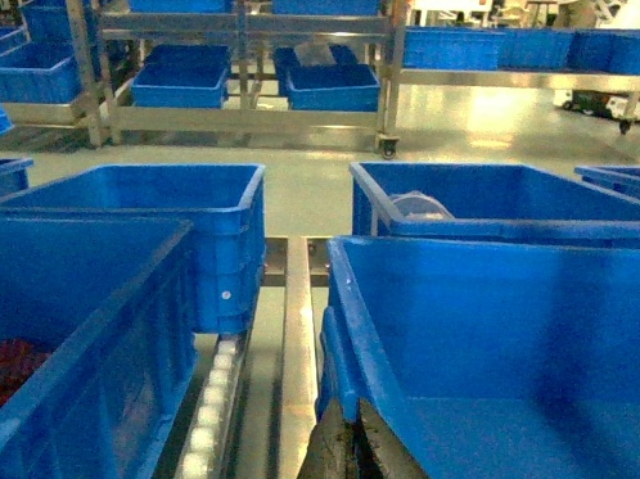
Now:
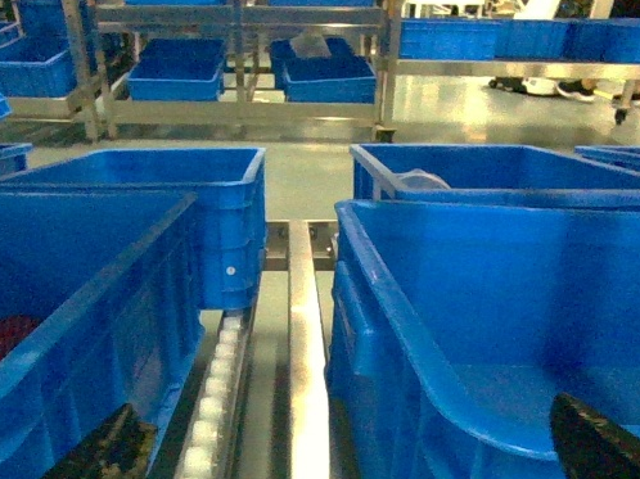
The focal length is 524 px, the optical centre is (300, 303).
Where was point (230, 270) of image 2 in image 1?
[226, 294]
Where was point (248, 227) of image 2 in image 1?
[244, 251]
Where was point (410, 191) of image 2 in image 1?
[405, 221]
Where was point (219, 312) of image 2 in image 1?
[214, 336]
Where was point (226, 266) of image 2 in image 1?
[222, 291]
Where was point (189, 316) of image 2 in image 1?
[182, 345]
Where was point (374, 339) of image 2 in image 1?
[355, 402]
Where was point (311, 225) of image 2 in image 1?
[310, 241]
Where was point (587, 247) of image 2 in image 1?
[580, 283]
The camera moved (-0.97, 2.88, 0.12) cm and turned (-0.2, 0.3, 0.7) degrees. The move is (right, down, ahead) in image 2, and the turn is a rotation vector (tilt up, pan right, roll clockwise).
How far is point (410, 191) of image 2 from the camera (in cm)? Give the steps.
In image 1: (405, 221)
Lens distortion: small
Corrected for the turn = (405, 221) rotated by (0.2, -0.3, -0.7) degrees = (401, 218)
Disparity in y = 218 - 191 = 27 px
Pixels from centre = 218 - 303 = -85 px
Depth = (focal length * move down - pixels from centre * move ahead) / disparity = (524 * 2.88 - (-85) * 0.12) / 27 = (1509.12 - (-10.2)) / 27 = 1519.32 / 27 = 56.3 cm
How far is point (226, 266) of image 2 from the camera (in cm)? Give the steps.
In image 1: (222, 291)
Lens distortion: small
Corrected for the turn = (222, 291) rotated by (0.2, -0.3, -0.7) degrees = (219, 290)
Disparity in y = 290 - 266 = 24 px
Pixels from centre = 290 - 303 = -13 px
Depth = (focal length * move down - pixels from centre * move ahead) / disparity = (524 * 2.88 - (-13) * 0.12) / 24 = (1509.12 - (-1.56)) / 24 = 1510.68 / 24 = 62.9 cm
